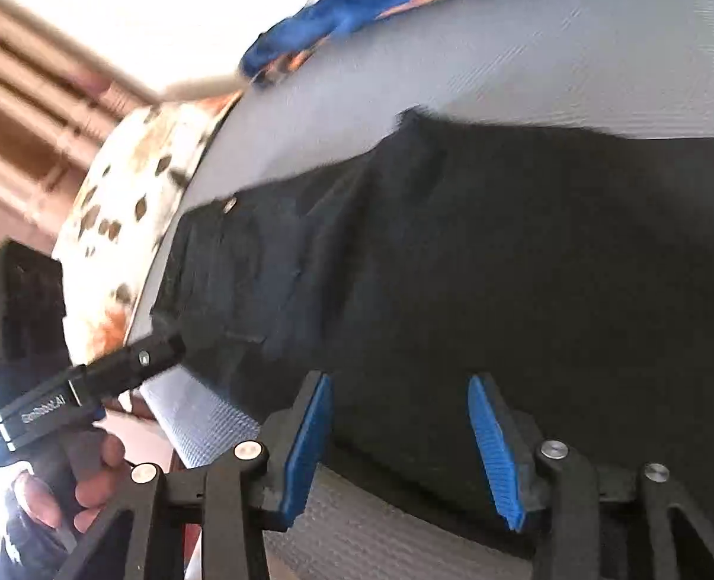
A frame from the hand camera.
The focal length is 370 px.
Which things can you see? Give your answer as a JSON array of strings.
["black garment", "grey textured surface", "blue-tipped gripper jaws", "second black gripper device", "hand", "white pillow-like item with dark spots", "blue fabric with some orange"]
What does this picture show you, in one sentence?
It shows a black garment lying on a grey surface below my open gripper jaws, with a second gripper device and a person's hand at the left.
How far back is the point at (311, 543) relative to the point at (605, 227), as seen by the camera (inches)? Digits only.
2.0
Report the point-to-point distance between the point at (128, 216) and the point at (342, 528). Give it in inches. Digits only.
27.8
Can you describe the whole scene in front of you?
A black garment, which looks like a pair of trousers, is spread out on a grey textured surface, with my blue-tipped gripper jaws open over it. On the left, a hand is by another black gripper device, near a whitish, dark-spotted item that looks like a pillow. A blue piece of fabric with some orange lies at the top edge.
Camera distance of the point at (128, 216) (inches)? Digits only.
25.0
